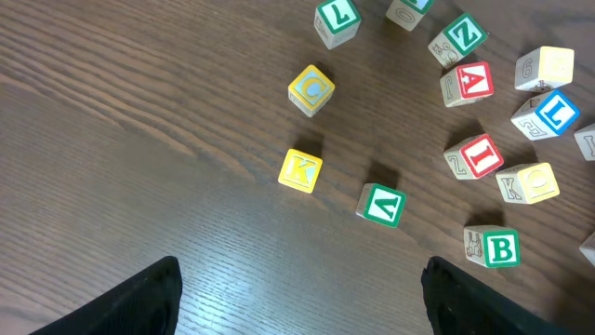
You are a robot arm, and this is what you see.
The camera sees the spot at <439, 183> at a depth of 11.1 inches.
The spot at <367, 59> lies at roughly 11.3 inches from the camera.
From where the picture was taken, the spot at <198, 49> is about 11.2 inches away.
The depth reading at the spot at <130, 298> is 2.9 inches.
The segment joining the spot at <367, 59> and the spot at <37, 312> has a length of 15.0 inches.
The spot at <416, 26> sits 11.4 inches from the camera.
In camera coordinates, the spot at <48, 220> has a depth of 10.8 inches.
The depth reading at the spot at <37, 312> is 10.6 inches.
